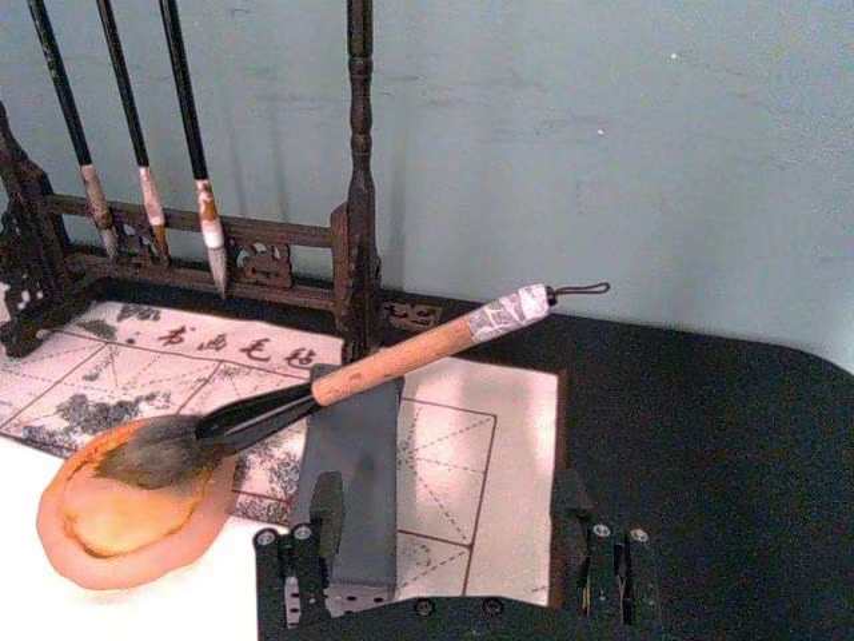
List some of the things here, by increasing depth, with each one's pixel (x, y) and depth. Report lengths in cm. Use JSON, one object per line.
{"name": "orange stone ink dish", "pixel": [98, 533], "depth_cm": 24.9}
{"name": "wooden handle calligraphy brush", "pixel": [162, 453], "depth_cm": 26.6}
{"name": "calligraphy practice cloth", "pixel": [477, 442], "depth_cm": 32.7}
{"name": "wooden handle calligraphy brush", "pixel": [211, 227], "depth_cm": 33.2}
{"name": "wooden handle calligraphy brush", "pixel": [102, 214], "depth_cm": 34.7}
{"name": "dark wooden brush stand", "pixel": [51, 278], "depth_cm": 39.4}

